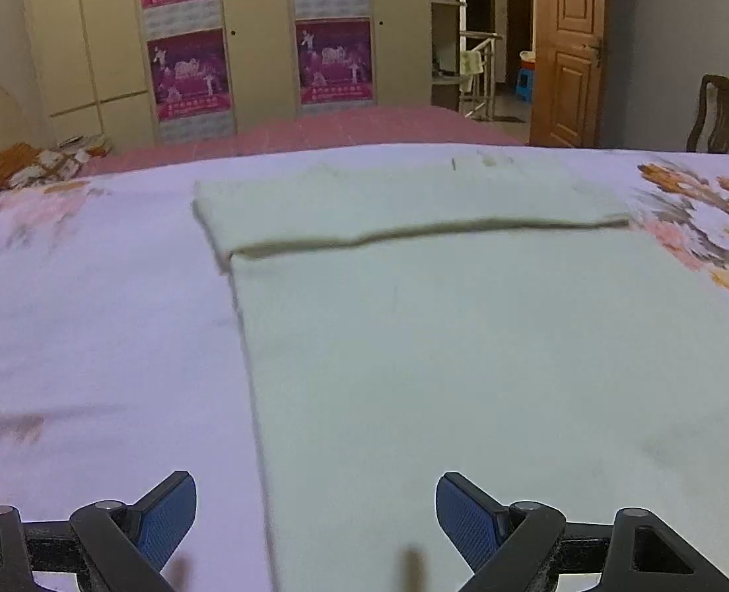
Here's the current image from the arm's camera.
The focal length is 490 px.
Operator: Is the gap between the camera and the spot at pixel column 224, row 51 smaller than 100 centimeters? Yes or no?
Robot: no
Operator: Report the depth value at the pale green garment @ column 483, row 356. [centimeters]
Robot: roughly 26.1 centimeters
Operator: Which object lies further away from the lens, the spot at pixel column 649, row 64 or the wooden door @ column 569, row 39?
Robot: the wooden door @ column 569, row 39
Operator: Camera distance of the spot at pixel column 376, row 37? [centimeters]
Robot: roughly 247.9 centimeters
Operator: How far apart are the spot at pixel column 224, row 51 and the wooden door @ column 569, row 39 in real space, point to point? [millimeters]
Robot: roughly 2283 millimeters
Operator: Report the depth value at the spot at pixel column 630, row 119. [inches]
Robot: roughly 110.0 inches
